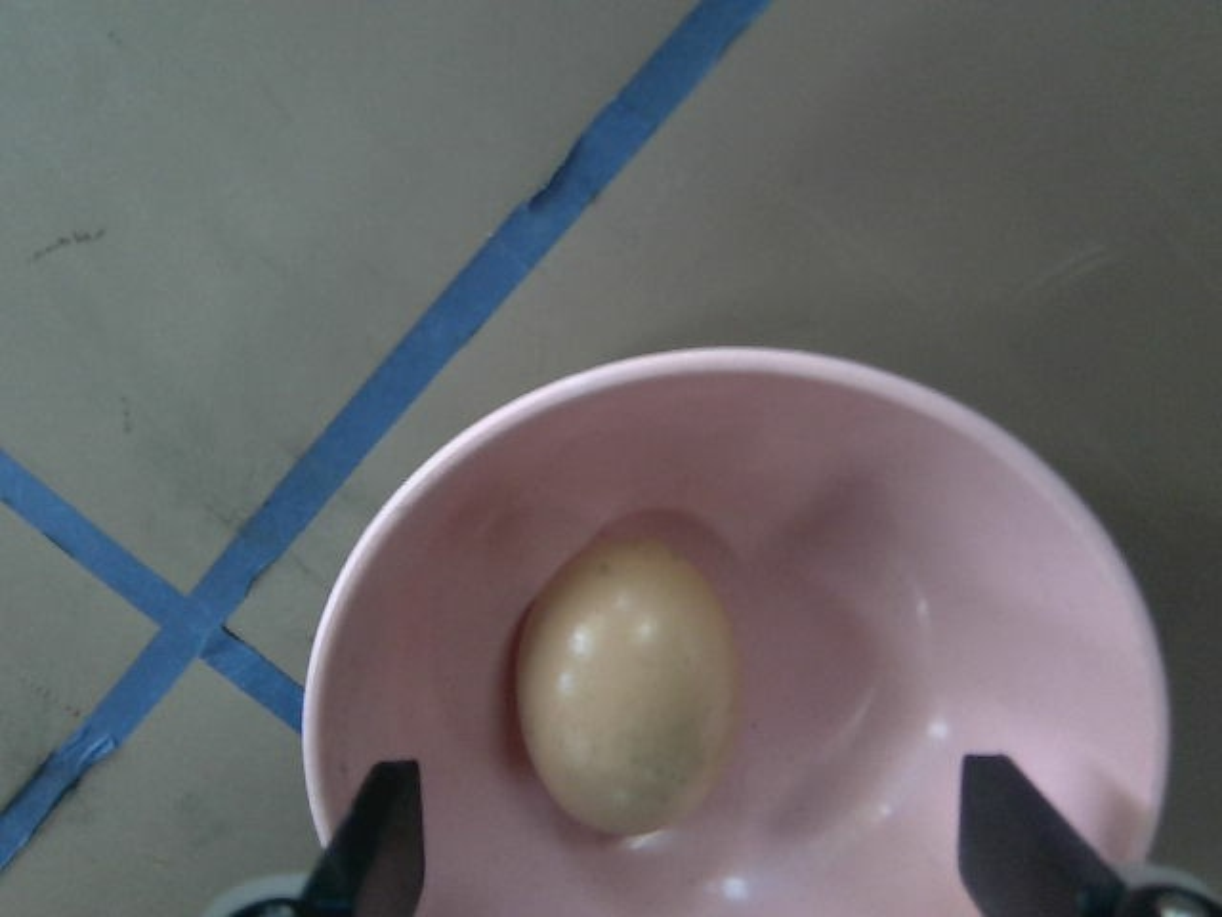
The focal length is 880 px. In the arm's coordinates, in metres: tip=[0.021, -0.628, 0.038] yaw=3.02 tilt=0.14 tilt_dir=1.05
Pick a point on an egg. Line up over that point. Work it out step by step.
Egg: pixel (625, 650)
Spot straight below the gripper: (684, 766)
Error right in the image ≈ -0.011 m
Error up in the image ≈ 0.022 m
Image right, in the arm's axes = (cos(yaw), sin(yaw)) = (cos(3.02), sin(3.02)) = (-0.993, 0.121)
Image up, in the arm's axes = (-sin(yaw), cos(yaw)) = (-0.121, -0.993)
Move = error right × image right + error up × image up = -0.011 × (-0.993, 0.121) + 0.022 × (-0.121, -0.993) = (0.008, -0.023) m
Goal = tip + move = (0.021, -0.628) + (0.008, -0.023) = (0.029, -0.651) m
Length of the move = √(0.008² + (-0.023)²) = 0.024 m
Lined up already (within 0.02 m)? 0.024 ≥ 0.02, so no
